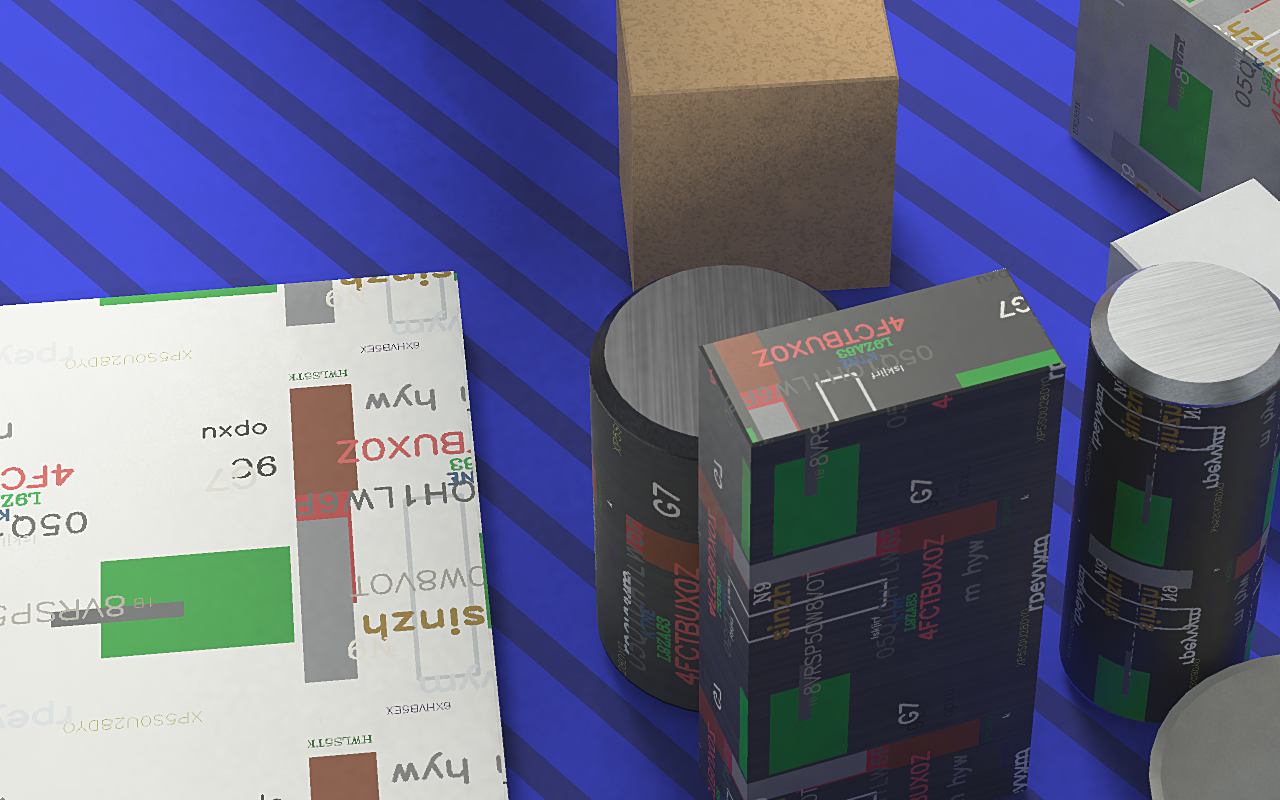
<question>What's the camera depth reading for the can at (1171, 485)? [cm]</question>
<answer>100.6 centimeters.</answer>
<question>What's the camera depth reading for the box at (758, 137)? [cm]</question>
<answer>115.5 centimeters.</answer>
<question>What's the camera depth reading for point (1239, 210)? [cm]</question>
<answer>114.8 centimeters.</answer>
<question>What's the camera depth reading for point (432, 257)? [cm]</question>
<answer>121.6 centimeters.</answer>
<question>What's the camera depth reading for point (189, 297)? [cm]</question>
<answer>117.3 centimeters.</answer>
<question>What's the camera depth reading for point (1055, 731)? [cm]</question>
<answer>107.7 centimeters.</answer>
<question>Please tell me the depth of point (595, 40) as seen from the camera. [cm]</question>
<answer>128.9 centimeters.</answer>
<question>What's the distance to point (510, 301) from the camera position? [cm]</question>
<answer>120.2 centimeters.</answer>
